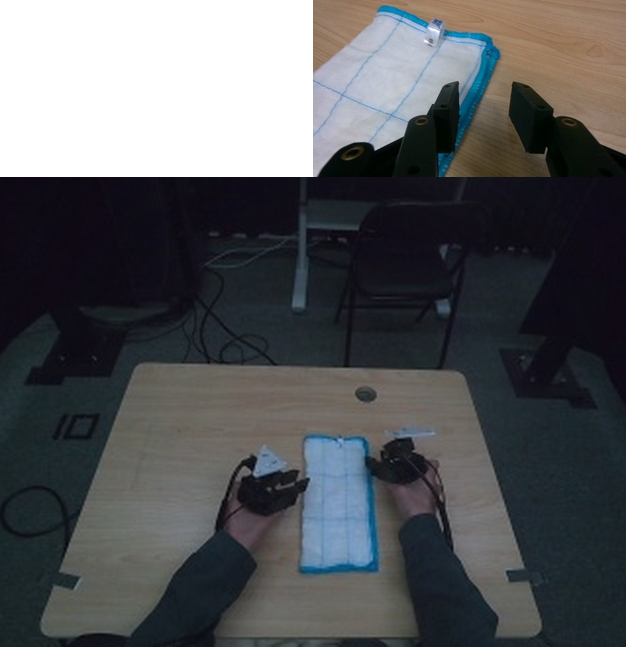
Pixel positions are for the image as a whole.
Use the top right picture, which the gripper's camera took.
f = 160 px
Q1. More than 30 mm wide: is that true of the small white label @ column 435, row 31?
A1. nope

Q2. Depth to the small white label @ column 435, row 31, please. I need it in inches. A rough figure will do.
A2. About 6 in.

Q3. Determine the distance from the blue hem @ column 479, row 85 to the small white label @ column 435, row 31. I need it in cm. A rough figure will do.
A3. They're about 6 cm apart.

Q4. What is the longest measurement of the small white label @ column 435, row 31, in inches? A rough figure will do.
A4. Somewhere around 1 in.

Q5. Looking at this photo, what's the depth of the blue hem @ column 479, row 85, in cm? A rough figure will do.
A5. Close to 13 cm.

